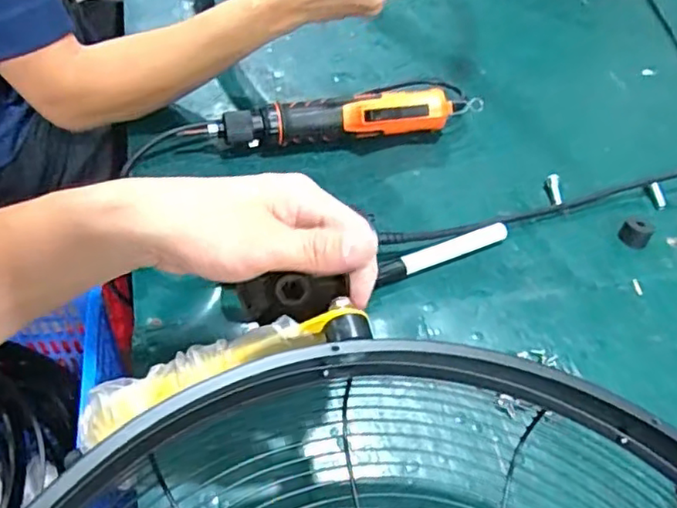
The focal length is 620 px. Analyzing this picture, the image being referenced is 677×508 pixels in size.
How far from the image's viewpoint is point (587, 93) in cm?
70.4

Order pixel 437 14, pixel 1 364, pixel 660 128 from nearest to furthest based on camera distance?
pixel 660 128 < pixel 437 14 < pixel 1 364

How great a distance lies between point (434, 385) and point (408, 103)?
0.328 metres

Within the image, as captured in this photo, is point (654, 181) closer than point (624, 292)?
No

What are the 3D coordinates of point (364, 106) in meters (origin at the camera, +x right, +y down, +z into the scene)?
(0.025, -0.140, 0.589)

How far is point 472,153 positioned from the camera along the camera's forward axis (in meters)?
0.622

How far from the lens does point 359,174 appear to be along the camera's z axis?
0.592m

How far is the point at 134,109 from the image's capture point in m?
0.581

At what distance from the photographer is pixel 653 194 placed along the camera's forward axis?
59.6 centimetres

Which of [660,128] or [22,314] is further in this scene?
[660,128]

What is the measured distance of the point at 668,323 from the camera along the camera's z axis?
0.516m

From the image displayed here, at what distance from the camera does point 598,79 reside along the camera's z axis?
720 millimetres

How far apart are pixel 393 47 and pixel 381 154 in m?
0.184

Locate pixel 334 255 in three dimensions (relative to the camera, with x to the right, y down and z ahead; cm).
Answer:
(-0.2, 0.1, 33.3)

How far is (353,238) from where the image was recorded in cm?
33.4

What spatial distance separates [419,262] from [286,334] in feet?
0.680

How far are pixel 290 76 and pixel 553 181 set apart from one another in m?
0.298

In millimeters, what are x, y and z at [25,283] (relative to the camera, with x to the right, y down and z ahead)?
(-177, 17, 336)

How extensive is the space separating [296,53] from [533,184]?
0.302 metres

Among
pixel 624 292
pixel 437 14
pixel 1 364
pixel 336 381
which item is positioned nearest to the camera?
pixel 336 381

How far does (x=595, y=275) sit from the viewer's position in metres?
0.536

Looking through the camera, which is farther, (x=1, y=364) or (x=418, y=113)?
(x=1, y=364)

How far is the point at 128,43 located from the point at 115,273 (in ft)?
0.934
